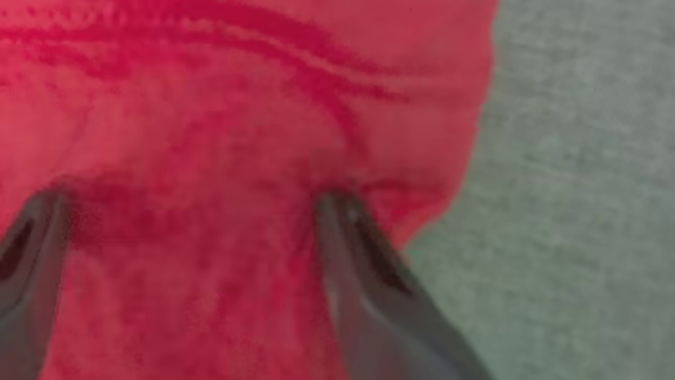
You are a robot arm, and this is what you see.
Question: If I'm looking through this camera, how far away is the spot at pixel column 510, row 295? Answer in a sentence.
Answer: Its depth is about 0.118 meters.

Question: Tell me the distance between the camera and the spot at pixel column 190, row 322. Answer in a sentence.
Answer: The camera is 0.113 meters from the spot at pixel column 190, row 322.

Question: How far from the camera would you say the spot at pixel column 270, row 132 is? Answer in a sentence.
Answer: Its depth is about 0.109 meters.

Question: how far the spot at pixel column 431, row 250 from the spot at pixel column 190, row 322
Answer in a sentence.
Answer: It's about 0.044 meters.

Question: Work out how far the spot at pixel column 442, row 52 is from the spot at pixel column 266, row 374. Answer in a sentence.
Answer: I get 0.064 meters.

